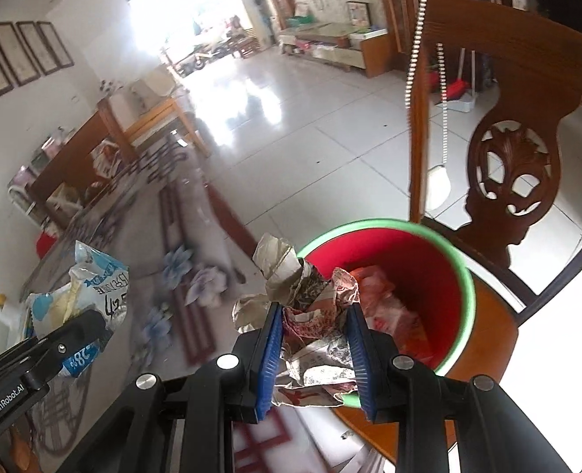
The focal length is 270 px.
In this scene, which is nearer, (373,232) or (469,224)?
(373,232)

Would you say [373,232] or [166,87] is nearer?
[373,232]

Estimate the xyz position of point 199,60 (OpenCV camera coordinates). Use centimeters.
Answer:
(-184.8, -342.3, 428.7)

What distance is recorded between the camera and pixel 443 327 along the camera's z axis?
1.085 ft

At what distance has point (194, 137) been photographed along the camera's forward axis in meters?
1.931

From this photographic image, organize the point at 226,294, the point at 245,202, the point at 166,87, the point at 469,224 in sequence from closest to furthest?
the point at 226,294, the point at 469,224, the point at 245,202, the point at 166,87

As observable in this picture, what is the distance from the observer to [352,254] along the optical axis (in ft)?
1.323

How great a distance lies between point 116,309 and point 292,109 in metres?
2.215

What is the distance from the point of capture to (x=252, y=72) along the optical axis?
318.9cm

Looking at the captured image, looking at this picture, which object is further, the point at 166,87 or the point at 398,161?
the point at 166,87

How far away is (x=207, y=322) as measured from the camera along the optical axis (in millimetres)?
270

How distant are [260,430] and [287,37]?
381.0 cm

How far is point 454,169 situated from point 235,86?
9.334 feet

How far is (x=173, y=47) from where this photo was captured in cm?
384.1

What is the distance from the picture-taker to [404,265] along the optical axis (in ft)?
1.272

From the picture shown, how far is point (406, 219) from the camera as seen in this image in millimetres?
1118

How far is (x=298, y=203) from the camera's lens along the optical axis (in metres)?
1.392

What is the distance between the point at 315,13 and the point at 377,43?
1.338 m

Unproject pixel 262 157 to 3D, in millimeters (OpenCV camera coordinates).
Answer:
(-198, -533, 1773)

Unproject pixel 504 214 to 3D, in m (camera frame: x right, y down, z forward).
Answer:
(0.349, -0.040, 0.344)

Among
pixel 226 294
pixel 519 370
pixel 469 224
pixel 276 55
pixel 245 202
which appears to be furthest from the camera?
pixel 276 55

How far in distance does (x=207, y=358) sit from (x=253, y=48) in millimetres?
5102

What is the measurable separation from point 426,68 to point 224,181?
1.577 meters
